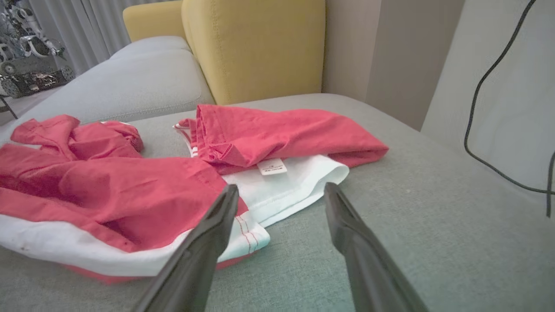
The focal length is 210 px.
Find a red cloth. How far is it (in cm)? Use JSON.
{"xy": [241, 135], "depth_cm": 25.1}
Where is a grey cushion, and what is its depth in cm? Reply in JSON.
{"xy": [465, 233], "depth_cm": 18.0}
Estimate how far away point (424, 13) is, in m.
0.451
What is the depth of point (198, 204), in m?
0.160
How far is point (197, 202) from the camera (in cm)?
16.0
